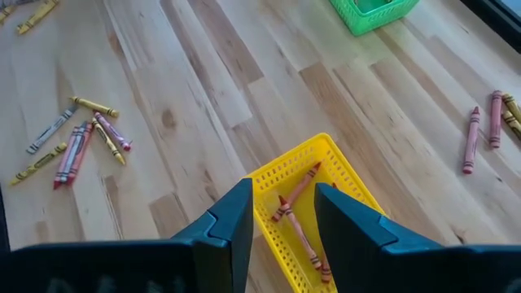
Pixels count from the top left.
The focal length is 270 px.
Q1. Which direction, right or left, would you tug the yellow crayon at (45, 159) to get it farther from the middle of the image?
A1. left

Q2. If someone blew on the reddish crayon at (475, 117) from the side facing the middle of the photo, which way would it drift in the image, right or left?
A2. right

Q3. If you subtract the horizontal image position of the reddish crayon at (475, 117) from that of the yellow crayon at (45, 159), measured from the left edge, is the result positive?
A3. no

